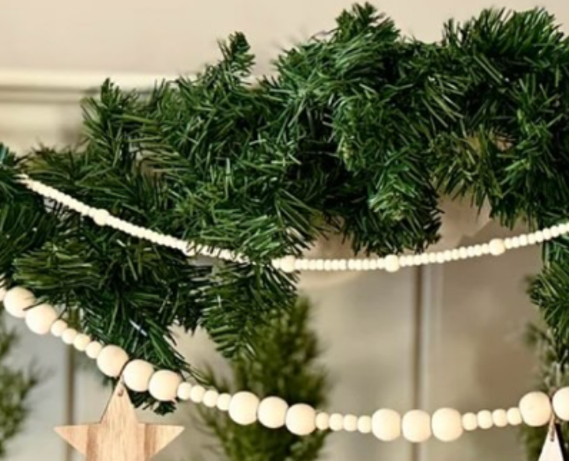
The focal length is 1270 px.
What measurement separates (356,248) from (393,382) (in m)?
0.19

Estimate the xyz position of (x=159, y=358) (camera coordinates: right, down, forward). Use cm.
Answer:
(-7, 8, 76)

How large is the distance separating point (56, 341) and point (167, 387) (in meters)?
0.26

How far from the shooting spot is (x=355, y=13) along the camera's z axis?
71 cm

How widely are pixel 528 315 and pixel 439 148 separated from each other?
9.9 inches

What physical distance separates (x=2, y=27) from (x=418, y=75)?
43 centimetres

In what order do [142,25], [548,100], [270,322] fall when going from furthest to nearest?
[142,25], [270,322], [548,100]

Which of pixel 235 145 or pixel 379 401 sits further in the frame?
pixel 379 401

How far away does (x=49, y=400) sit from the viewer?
3.22ft

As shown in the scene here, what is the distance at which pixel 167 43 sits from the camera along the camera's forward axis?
98 centimetres

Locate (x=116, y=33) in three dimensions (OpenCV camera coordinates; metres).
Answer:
(-0.13, -0.15, 0.99)

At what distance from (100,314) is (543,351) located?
0.29 meters

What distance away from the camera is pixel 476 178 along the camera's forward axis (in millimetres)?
694

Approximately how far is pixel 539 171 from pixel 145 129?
0.24m

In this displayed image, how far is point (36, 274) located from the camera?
76 centimetres

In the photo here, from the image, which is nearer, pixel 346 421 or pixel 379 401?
pixel 346 421

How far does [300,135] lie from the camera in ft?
2.32

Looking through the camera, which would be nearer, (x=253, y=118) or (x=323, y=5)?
(x=253, y=118)

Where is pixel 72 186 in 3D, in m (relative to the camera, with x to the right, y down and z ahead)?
(-0.13, -0.03, 0.79)

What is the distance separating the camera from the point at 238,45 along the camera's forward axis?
2.43 ft

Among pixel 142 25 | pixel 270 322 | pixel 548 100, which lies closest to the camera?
pixel 548 100

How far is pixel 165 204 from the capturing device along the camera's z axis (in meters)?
0.76

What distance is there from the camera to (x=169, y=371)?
75 cm
